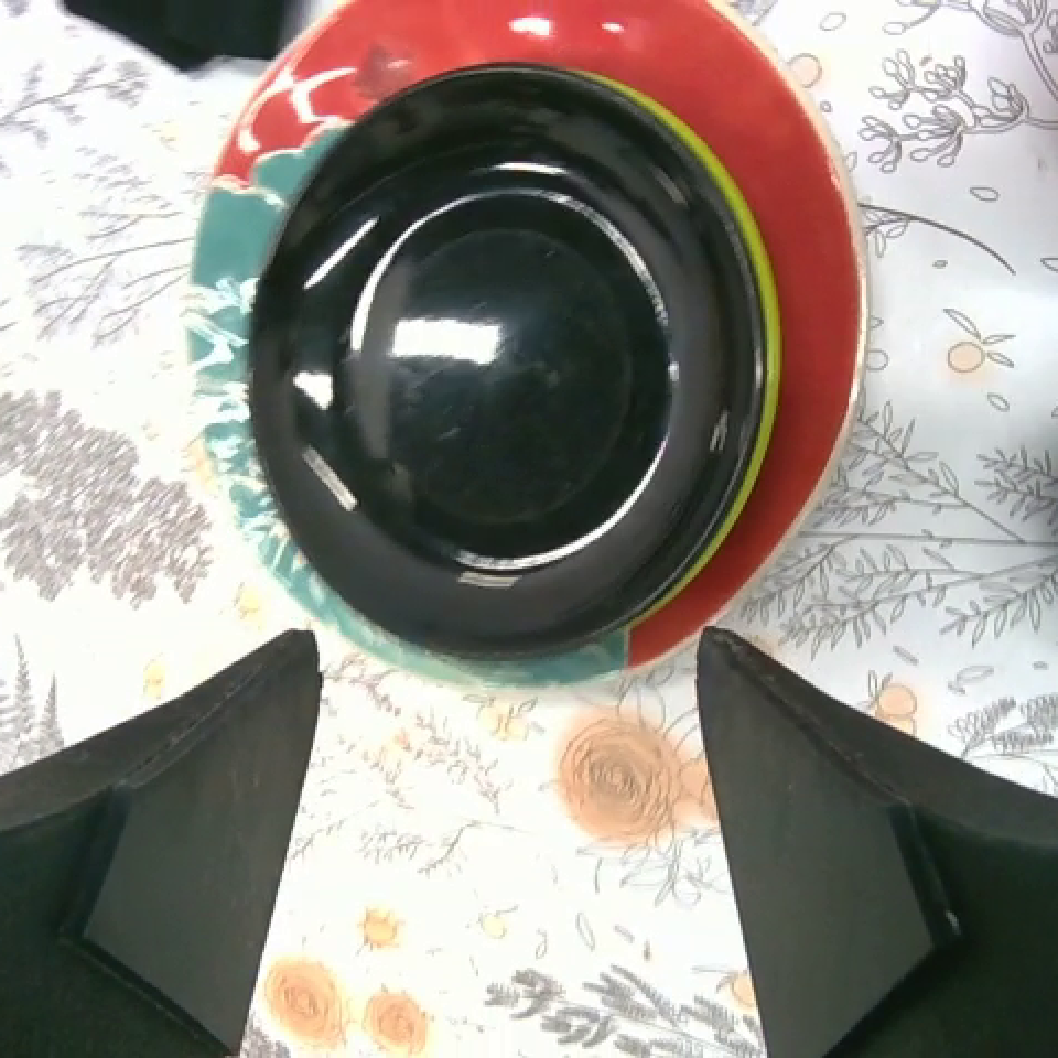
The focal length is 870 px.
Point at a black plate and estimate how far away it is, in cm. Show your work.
Position in the image: (505, 351)
Edge pixels: (509, 67), (509, 655)
Size in pixels = 655 - 67 = 588 px
Physical size ~ 14.3 cm
Depth = focal length * physical size / size in pixels = 870 * 14.3 / 588 = 21.2 cm
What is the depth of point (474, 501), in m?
0.23
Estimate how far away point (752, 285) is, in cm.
18.8
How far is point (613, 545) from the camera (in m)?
0.21
